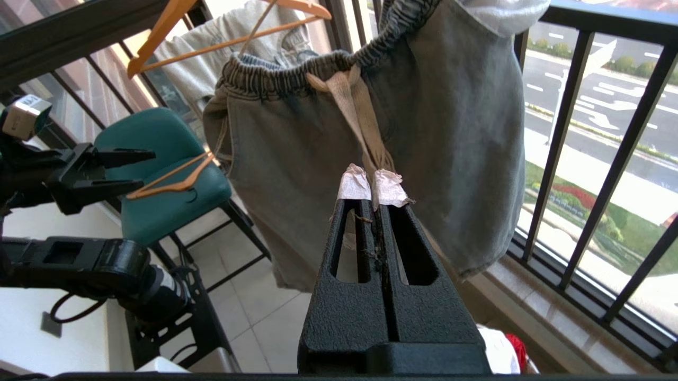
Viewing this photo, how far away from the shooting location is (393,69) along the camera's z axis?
1.814 feet

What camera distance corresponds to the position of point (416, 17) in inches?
19.28

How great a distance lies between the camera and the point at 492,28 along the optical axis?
0.48 meters

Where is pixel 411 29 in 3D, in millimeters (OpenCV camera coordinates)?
(102, -240, 506)

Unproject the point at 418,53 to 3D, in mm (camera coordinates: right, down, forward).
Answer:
(115, -211, 523)

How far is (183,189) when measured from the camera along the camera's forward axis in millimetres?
1260

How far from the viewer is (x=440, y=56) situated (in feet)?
1.65

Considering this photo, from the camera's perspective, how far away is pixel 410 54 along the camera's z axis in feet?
1.77

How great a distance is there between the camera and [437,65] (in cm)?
51.0

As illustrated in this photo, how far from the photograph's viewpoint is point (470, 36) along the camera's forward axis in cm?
48.4

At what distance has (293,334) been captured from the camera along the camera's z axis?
4.630 ft
